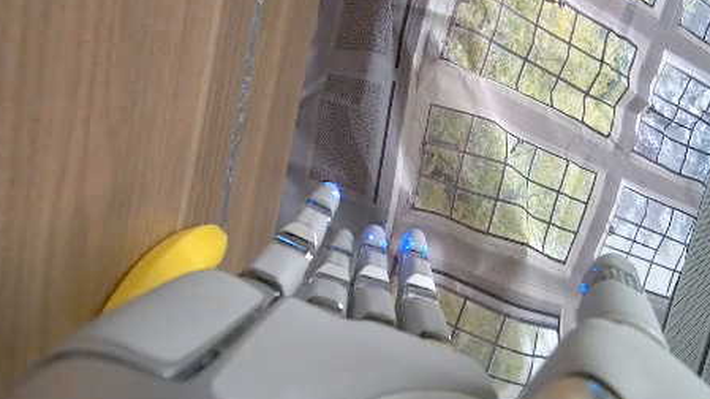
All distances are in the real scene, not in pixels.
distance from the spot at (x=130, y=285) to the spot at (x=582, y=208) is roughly 64.9 cm
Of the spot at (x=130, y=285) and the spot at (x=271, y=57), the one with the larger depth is the spot at (x=271, y=57).
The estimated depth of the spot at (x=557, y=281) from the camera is 58.5 cm.
